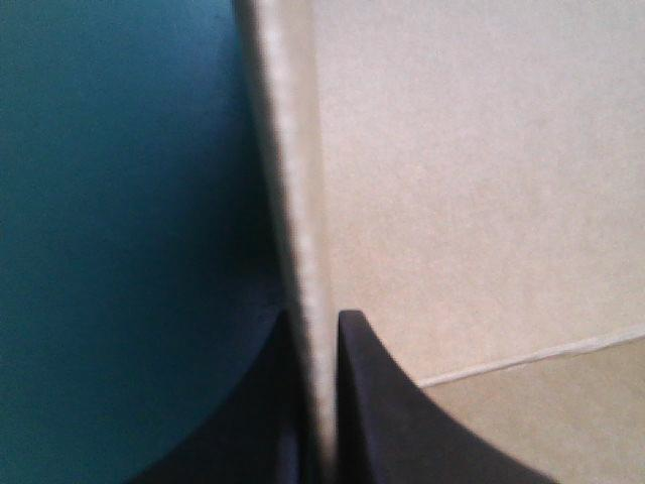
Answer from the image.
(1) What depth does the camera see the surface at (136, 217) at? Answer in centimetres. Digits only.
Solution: 19.4
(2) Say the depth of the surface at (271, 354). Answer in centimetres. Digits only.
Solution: 9.4
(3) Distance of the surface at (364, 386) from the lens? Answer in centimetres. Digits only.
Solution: 8.2
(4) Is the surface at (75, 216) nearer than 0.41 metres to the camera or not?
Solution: yep
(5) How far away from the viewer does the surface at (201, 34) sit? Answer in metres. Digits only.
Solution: 0.186
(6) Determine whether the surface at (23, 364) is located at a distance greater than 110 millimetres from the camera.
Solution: yep
